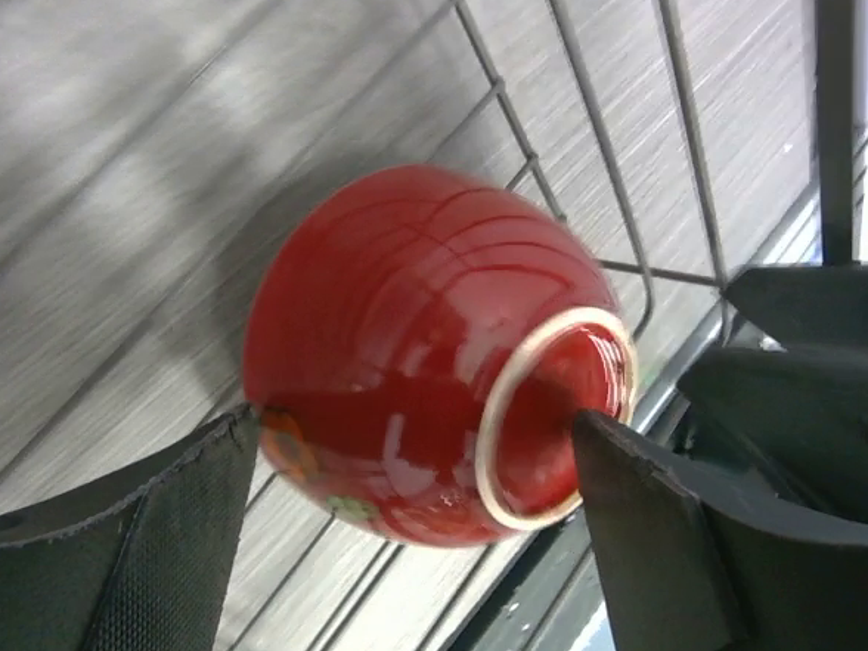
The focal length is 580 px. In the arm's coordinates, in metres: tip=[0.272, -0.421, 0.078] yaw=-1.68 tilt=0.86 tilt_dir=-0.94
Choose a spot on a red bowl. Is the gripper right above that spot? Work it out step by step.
Red bowl: at (430, 340)
Spot straight below the gripper: (420, 415)
Gap right in the picture ≈ -0.007 m
Gap up in the picture ≈ 0.024 m
Picture right, in the arm's axes = (cos(yaw), sin(yaw)) = (cos(-1.68), sin(-1.68)) = (-0.109, -0.994)
Picture up, in the arm's axes = (-sin(yaw), cos(yaw)) = (0.994, -0.109)
Move = gap right · picture right + gap up · picture up = -0.007 · (-0.109, -0.994) + 0.024 · (0.994, -0.109) = (0.025, 0.004) m
New position = tip + move = (0.272, -0.421) + (0.025, 0.004) = (0.297, -0.417) m
Length of the move = √(0.025² + 0.004²) = 0.025 m
Lined up (within 0.02 m)? 0.025 ≥ 0.02, so no
